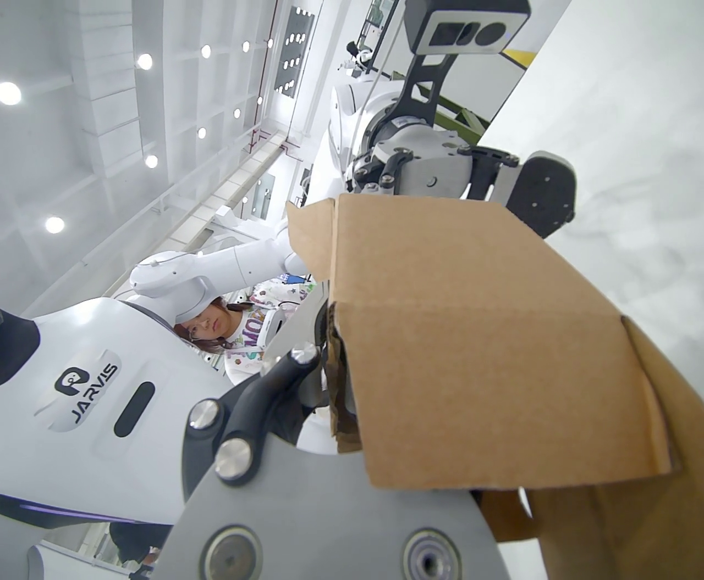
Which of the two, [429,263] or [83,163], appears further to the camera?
[83,163]

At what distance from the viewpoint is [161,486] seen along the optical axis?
314 mm

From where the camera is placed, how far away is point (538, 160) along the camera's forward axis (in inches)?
6.18

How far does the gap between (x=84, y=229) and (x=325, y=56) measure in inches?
214.69

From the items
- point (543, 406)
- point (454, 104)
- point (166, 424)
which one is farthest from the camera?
point (454, 104)

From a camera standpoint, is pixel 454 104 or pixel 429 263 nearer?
pixel 429 263

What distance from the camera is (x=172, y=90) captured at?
13.717 ft

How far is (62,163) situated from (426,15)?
5250 millimetres

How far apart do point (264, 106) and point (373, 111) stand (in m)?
7.700

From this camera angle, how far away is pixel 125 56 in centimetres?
334.5

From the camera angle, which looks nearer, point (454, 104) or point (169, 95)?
point (454, 104)

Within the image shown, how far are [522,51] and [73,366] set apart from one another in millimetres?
2042

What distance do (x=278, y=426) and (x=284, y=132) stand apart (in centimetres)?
769.3

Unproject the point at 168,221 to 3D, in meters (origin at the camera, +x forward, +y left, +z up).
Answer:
(5.208, 3.586, 1.097)

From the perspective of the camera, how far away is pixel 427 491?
0.050m

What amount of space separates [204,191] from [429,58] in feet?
22.386

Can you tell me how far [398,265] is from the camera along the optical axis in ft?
0.273

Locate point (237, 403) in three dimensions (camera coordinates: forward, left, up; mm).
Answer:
(69, 29, -35)

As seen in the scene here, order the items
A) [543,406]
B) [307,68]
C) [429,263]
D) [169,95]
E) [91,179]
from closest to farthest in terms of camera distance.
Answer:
[543,406] → [429,263] → [91,179] → [169,95] → [307,68]

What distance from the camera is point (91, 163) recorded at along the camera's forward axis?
368.9 cm

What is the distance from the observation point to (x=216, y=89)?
505.9cm

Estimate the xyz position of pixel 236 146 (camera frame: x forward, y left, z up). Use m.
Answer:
(6.283, 2.644, 3.124)

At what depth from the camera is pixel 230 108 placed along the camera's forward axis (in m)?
5.640
